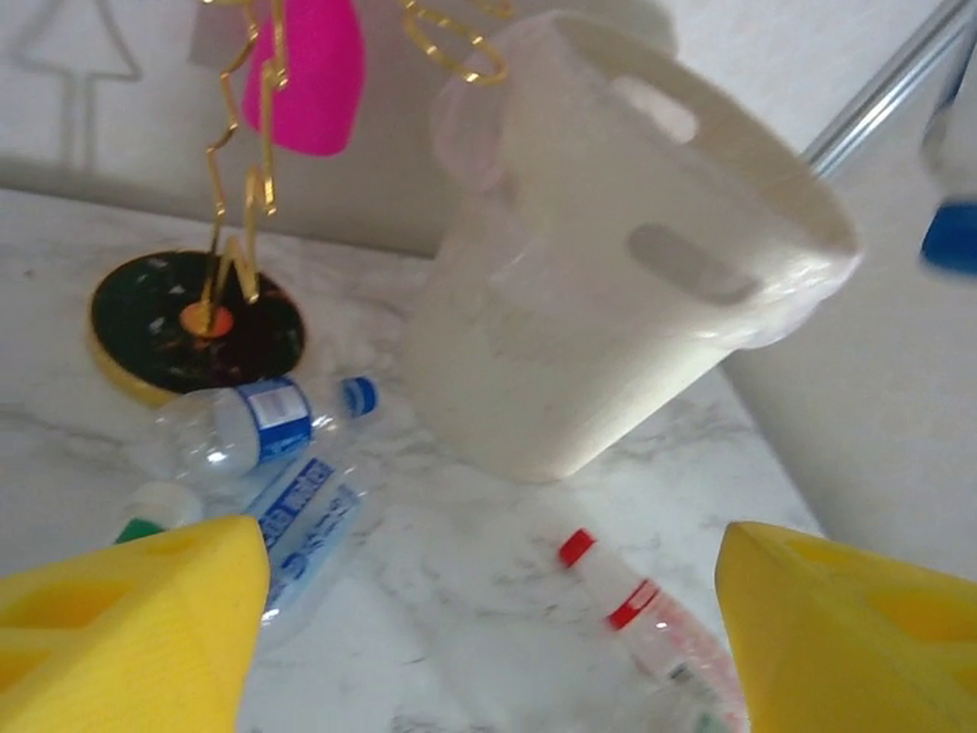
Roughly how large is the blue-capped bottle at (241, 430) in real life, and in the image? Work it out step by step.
Physical size ≈ 16.0 cm
Edges: (148, 451), (376, 400)
Size in the image = √((376 - 148)² + (451 - 400)²) = 234 px
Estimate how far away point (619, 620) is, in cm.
45.4
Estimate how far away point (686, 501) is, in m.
0.615
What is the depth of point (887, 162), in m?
0.716
